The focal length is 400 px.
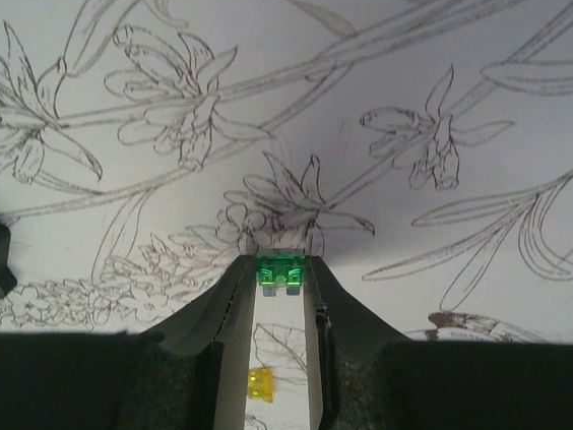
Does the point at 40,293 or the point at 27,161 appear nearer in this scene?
the point at 27,161

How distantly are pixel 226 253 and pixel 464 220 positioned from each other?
87 millimetres

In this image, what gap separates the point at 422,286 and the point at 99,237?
125mm

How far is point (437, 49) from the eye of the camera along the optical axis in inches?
4.44

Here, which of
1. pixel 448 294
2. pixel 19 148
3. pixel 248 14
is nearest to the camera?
pixel 248 14

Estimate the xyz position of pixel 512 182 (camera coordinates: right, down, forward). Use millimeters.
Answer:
(76, -11, 133)

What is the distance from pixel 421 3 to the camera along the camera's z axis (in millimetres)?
107

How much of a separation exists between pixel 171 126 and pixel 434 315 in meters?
0.126

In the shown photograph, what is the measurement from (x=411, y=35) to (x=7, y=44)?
116mm

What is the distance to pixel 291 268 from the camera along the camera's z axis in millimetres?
145

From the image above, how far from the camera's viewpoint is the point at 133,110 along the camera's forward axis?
123 mm

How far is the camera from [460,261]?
150 mm

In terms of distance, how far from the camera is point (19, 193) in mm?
139

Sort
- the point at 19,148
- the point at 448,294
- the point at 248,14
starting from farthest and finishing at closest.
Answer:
1. the point at 448,294
2. the point at 19,148
3. the point at 248,14

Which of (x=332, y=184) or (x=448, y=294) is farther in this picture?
(x=448, y=294)

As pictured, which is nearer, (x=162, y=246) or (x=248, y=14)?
(x=248, y=14)

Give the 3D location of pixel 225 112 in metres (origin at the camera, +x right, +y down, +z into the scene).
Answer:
(-0.019, -0.032, 0.123)

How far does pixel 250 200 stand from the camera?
139mm

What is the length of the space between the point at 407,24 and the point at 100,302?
153mm

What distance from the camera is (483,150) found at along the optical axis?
128mm

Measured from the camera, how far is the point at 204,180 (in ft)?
0.444

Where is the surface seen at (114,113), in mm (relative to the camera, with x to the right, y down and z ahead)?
(-54, -32, 124)

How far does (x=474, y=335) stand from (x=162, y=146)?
14.8cm
